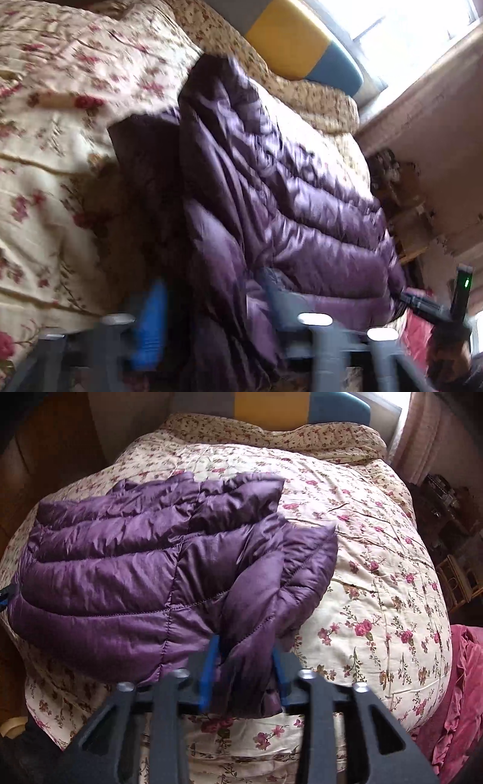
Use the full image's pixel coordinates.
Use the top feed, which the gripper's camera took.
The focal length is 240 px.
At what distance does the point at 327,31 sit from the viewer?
3.128ft

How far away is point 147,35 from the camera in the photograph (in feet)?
1.07

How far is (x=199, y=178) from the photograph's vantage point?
0.12 meters

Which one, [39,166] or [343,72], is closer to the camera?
[39,166]

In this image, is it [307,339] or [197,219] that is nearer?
[307,339]

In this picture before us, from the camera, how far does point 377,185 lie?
5.881ft

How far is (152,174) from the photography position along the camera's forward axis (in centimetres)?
14.0

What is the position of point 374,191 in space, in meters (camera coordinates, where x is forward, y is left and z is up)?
(1.752, -1.108, 0.058)

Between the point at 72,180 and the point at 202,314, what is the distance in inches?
5.44

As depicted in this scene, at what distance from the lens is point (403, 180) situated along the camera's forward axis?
193.1 centimetres

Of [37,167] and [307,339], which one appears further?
[37,167]

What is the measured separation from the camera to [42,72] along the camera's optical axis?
16.6 cm

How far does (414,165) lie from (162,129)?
102.62 inches

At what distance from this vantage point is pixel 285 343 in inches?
2.70

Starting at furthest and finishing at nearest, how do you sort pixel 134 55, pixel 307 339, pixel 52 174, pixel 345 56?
1. pixel 345 56
2. pixel 134 55
3. pixel 52 174
4. pixel 307 339

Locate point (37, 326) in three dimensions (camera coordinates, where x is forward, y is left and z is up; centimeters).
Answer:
(8.3, 11.8, -7.4)

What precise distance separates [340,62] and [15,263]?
1.45 m

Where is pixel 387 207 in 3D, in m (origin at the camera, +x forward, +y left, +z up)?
(1.808, -1.285, -0.074)

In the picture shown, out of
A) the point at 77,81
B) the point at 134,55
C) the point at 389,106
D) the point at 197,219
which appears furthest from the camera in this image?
the point at 389,106

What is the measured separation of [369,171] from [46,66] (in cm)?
212.4

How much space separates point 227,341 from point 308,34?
1.26 meters

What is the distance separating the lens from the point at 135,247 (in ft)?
0.52

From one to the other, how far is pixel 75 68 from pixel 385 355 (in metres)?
0.34
